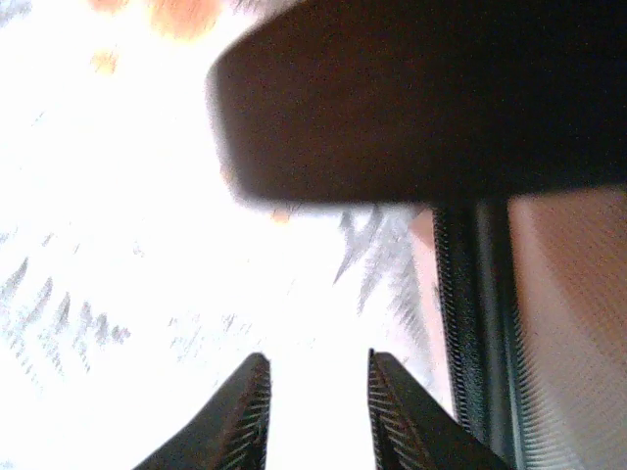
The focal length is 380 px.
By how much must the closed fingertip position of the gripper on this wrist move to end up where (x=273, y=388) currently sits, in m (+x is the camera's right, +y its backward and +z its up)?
(-0.028, -0.152, -0.067)

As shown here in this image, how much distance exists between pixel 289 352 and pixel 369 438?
0.08 metres

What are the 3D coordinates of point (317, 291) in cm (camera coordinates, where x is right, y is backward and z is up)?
(0.2, -23.1, -3.5)

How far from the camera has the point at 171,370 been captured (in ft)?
0.82

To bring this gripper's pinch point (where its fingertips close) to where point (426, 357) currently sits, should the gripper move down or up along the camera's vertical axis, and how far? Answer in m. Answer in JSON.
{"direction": "down", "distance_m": 0.044}

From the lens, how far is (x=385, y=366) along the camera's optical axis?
0.08 m

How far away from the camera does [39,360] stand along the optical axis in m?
0.26

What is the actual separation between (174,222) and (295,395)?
0.13 meters

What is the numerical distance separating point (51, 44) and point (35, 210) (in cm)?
9.6

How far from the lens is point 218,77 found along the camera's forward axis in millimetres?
207

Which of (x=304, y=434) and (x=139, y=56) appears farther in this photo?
(x=304, y=434)

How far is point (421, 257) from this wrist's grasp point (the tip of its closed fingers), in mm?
142

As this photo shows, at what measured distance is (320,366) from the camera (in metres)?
0.24

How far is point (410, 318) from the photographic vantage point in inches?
9.09

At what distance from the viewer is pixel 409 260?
0.22m

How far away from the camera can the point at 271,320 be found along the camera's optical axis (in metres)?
0.24

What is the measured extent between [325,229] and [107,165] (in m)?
0.13

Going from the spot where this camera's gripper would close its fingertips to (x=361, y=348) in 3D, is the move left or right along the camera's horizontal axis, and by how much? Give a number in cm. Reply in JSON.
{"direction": "right", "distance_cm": 2.8}

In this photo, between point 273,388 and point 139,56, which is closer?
point 139,56

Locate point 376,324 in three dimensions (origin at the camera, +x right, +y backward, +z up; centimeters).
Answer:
(3.8, -23.3, -5.5)

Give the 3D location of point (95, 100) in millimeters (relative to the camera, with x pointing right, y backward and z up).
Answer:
(-124, -214, 76)

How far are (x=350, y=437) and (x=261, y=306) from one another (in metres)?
0.11

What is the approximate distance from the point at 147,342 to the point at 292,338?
0.10 m

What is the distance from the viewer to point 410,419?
63mm
